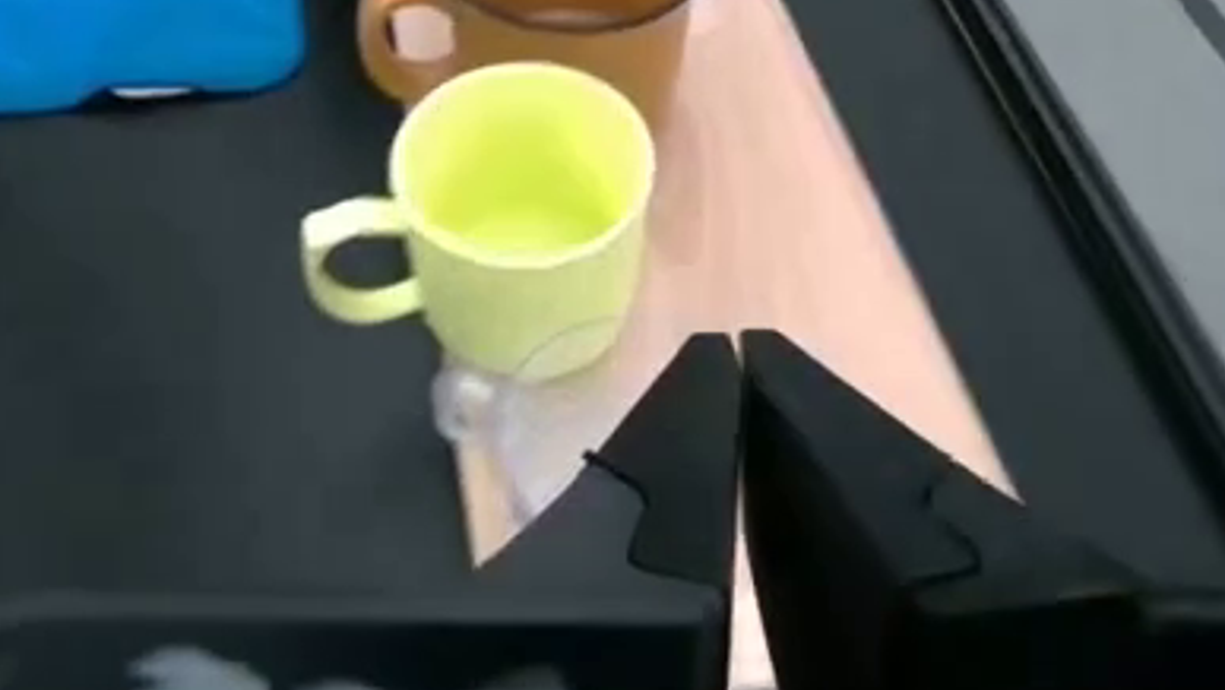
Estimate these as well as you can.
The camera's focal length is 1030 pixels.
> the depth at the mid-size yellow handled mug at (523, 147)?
Depth: 36.8 centimetres.
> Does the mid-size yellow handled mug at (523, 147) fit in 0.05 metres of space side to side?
no
